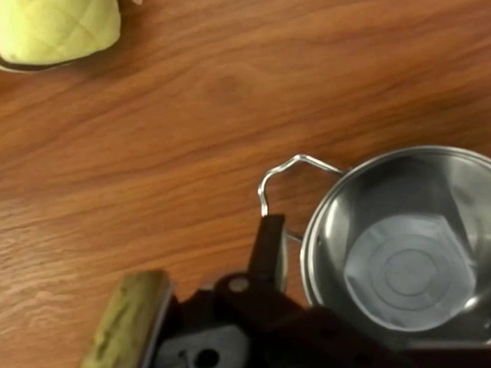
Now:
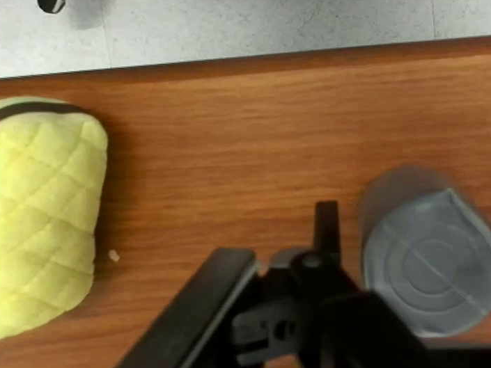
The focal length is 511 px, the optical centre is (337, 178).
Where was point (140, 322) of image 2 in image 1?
[182, 67]
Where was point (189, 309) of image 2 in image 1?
on the gripper
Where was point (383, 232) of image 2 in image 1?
moved
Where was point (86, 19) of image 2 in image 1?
out of view
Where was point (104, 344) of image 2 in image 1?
[152, 101]
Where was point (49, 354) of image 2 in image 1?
[103, 126]
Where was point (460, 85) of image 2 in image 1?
out of view
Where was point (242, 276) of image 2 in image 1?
on the gripper
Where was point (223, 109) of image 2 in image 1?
out of view
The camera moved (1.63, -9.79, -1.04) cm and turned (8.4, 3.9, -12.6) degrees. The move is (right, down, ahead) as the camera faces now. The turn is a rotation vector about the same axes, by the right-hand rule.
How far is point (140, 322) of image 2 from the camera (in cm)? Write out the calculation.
In image 1: (182, 67)
Lens distortion: small
Without the rotation = (182, 67) rotated by (-8.4, -3.9, 12.6) degrees = (168, 107)
Parallax in y = 107 - 322 = -215 px
Pixels from centre = 107 - 178 = -71 px
Depth = (focal length * move down - pixels from centre * move ahead) / parallax = (511 * (-9.79) - (-71) * (-1.04)) / (-215) = (-5002.69 - 73.84) / (-215) = -5076.53 / (-215) = 23.6 cm
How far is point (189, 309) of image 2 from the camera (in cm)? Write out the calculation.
In image 1: it moves with the camera, so can't triangulate
Estimated depth ≈ 10.4 cm
